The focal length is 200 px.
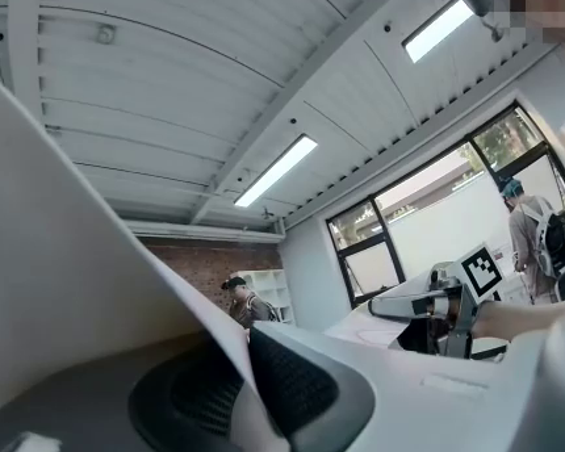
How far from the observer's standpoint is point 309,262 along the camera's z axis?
3.61 metres

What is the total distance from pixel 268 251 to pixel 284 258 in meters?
0.35

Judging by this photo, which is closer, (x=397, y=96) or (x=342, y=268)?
(x=397, y=96)

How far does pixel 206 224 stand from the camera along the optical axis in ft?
10.80

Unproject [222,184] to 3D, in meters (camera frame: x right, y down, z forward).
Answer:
(-0.671, -0.480, 2.156)

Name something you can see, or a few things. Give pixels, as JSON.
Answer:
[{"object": "fabric", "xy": [55, 239]}]

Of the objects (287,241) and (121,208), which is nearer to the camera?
(121,208)

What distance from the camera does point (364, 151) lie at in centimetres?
258.0

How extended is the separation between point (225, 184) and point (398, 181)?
2.52m

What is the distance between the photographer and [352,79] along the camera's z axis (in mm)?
1524

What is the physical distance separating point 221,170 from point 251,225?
6.036ft

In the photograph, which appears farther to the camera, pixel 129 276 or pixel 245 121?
pixel 245 121

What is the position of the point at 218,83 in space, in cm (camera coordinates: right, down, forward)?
(-43.9, -109.2, 126.0)

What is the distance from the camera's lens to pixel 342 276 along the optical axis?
10.923 feet

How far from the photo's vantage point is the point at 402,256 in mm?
2773

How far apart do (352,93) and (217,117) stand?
1.27 meters

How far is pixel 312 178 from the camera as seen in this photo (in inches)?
112.88

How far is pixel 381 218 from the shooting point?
299.8 cm
